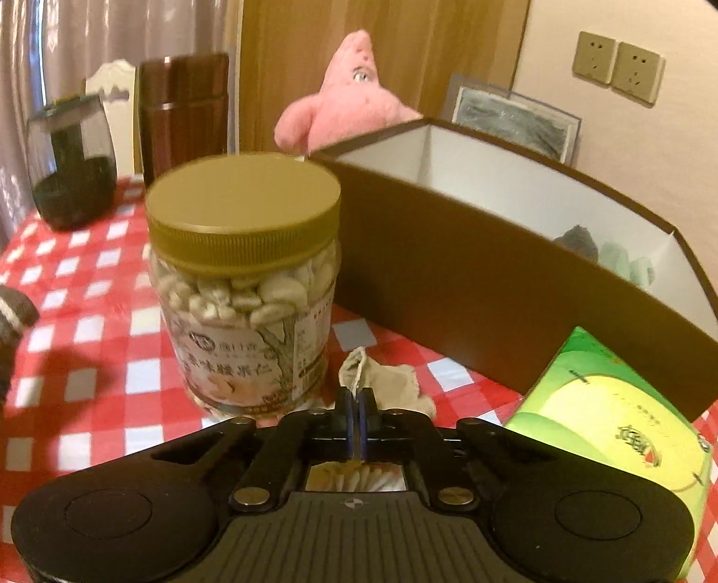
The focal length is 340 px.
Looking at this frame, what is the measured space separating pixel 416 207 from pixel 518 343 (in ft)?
0.357

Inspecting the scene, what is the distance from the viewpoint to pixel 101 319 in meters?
0.234

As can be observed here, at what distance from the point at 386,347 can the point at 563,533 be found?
215mm

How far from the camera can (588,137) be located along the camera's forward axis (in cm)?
43.9

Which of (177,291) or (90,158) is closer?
(177,291)

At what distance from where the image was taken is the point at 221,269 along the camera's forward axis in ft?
0.409

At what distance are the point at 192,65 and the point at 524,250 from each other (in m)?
0.358

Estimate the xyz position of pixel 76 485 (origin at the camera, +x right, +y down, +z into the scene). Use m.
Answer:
(-0.057, 0.038, 0.044)

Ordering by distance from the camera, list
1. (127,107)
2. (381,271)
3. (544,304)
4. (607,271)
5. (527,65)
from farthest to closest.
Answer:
(127,107) > (527,65) > (381,271) > (544,304) > (607,271)

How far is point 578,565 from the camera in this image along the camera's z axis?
0.106 ft

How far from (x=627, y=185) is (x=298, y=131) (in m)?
0.477

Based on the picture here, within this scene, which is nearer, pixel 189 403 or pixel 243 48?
pixel 189 403

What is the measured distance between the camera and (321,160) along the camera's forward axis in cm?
21.7

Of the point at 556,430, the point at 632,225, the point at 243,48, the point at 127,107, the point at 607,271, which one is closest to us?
the point at 556,430

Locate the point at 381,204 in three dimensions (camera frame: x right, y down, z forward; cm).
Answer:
(1.4, -5.4, 21.2)

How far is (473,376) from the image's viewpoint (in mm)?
242

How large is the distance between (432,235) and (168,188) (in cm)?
14.7

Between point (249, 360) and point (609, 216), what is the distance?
402 mm

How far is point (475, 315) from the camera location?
218mm

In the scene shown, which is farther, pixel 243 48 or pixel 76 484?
pixel 243 48

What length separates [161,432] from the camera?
0.179 m

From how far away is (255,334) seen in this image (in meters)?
0.145

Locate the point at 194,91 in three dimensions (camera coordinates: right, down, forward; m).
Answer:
(-0.174, -0.217, 0.299)
